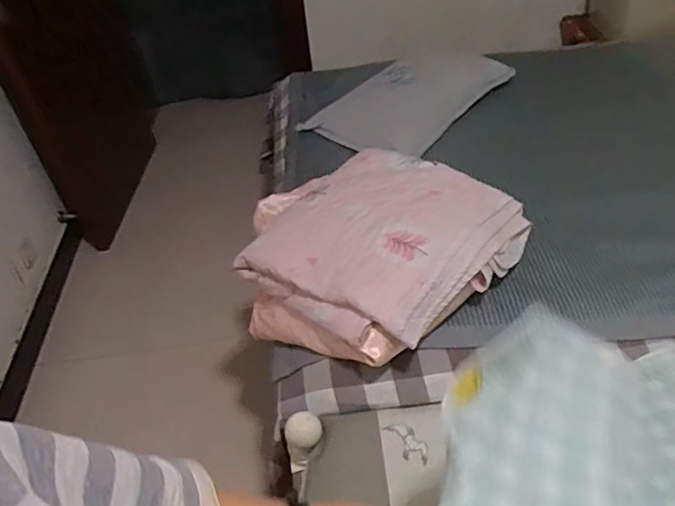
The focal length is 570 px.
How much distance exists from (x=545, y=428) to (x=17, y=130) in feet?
5.966

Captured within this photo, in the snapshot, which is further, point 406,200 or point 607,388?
point 406,200

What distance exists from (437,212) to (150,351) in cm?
116.1

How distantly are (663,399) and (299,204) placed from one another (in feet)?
2.870

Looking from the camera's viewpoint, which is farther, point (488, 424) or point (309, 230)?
point (309, 230)

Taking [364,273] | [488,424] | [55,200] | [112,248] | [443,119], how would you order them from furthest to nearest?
[112,248] → [55,200] → [443,119] → [364,273] → [488,424]

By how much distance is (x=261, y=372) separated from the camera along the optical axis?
1753mm

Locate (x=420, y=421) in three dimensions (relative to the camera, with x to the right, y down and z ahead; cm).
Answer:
(15.6, 31.5, 105.0)

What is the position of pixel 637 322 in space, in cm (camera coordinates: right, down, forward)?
(63.5, 14.7, 115.7)

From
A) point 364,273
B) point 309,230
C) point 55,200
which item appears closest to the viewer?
point 364,273

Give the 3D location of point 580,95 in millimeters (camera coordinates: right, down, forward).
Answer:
(817, -531, 1853)

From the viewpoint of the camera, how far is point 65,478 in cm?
29.8

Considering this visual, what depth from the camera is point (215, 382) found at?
1.819m

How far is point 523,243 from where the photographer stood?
4.254 ft

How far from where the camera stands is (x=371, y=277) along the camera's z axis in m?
1.124

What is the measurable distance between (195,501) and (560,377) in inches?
21.85

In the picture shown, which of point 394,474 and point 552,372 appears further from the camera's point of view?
point 394,474

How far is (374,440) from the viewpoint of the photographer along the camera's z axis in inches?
40.98

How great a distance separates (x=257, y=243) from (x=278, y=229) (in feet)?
0.185

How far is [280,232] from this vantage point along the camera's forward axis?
1288 mm

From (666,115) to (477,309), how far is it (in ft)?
3.654

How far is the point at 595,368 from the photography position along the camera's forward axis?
0.775m

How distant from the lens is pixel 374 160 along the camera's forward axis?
1.372 metres
